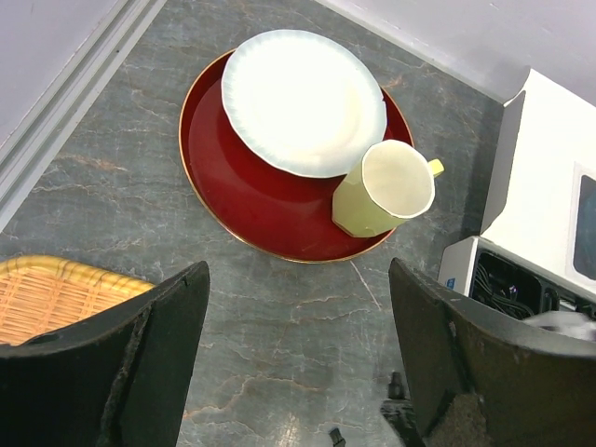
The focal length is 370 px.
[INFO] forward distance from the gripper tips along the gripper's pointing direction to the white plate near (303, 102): 0.335m
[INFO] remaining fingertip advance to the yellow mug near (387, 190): 0.204m
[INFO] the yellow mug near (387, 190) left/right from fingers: Right 0.095m
